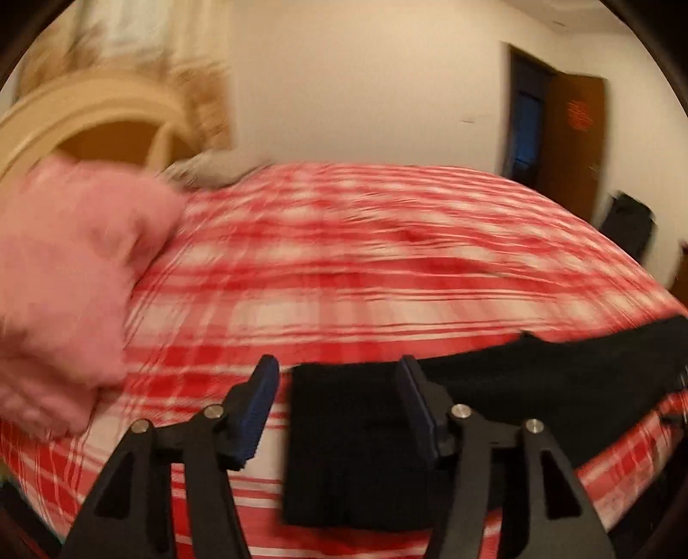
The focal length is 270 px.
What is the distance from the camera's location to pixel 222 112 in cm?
116.9

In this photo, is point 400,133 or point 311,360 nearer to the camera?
point 311,360

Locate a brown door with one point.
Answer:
(576,142)

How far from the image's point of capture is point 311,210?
575 mm

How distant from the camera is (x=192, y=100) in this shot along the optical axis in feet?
2.889

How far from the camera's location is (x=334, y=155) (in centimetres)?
195.3

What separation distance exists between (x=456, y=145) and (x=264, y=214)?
2.241 meters

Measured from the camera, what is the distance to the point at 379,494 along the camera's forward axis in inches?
5.28

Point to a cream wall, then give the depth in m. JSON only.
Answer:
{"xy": [366, 78], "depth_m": 1.600}

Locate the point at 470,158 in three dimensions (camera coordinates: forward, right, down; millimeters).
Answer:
(2045, 1290, -1288)

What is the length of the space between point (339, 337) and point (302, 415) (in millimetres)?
97

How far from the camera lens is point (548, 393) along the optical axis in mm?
181

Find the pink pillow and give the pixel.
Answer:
(65, 280)

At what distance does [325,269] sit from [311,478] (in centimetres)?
27.4

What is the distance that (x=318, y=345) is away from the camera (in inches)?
10.13

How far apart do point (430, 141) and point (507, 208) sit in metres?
1.636

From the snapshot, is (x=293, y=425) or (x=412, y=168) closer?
(x=293, y=425)

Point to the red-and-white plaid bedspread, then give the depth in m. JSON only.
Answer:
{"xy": [344, 241], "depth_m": 0.448}

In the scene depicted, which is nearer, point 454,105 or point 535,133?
point 454,105

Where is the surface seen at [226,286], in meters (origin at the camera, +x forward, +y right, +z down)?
(0.334, -0.148, -0.010)

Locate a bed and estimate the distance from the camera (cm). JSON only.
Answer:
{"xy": [387, 258], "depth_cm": 40.2}

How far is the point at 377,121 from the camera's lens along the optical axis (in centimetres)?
182.7
